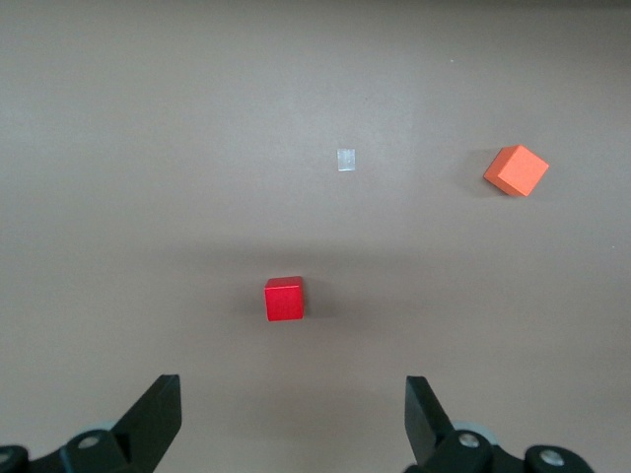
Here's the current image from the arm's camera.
State the lateral offset of the red block located at (283, 291) with respect to the gripper tips.
(A) right 3.8cm (B) left 3.8cm
(B) left 3.8cm

